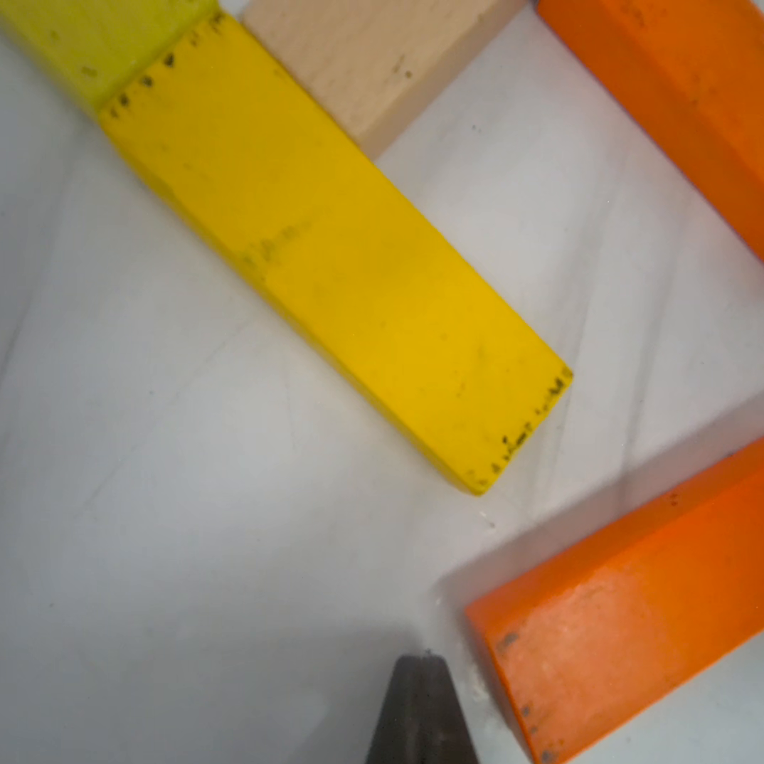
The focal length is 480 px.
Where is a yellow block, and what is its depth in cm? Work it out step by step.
Location: (336, 282)
Edge pixels: (221, 255), (346, 135)
Size in the image = √((346 - 221)² + (255 - 135)²) = 173 px
Real size ≈ 3.0 cm
Distance = focal length × real size / size in the image = 480 × 3.0 / 173 = 8.3 cm
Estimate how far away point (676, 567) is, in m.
0.094
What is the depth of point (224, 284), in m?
0.093
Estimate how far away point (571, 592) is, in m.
0.090
